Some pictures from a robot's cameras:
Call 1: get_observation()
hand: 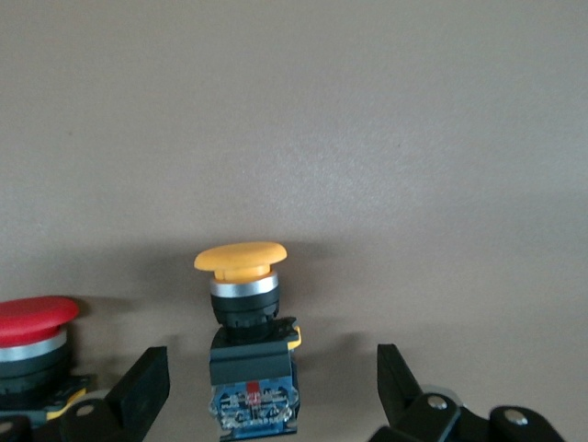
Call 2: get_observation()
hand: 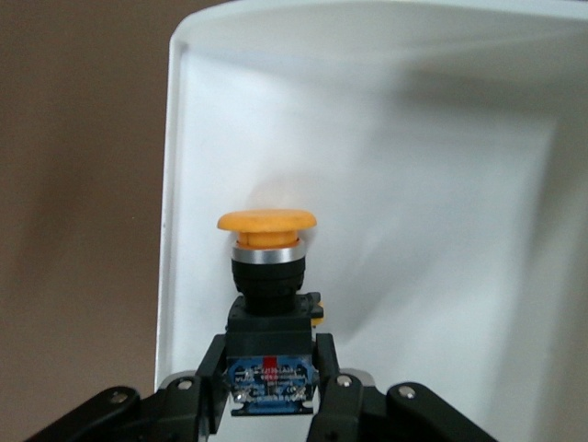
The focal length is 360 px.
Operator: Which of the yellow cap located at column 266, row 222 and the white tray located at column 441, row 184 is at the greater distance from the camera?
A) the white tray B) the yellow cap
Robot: A
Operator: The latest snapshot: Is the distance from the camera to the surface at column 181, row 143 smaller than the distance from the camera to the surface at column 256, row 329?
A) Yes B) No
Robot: B
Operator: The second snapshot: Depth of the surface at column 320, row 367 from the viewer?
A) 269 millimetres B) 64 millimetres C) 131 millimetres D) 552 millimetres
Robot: C
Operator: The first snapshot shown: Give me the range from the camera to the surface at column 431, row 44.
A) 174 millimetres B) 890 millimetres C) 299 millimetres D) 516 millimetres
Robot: A
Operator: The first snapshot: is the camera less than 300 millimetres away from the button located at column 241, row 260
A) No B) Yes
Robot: B
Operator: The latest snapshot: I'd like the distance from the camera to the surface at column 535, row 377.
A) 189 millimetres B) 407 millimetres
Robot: A
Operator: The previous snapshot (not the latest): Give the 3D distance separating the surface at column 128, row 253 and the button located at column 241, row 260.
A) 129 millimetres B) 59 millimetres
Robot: B
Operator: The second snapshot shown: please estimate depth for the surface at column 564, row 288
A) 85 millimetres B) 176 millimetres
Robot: B
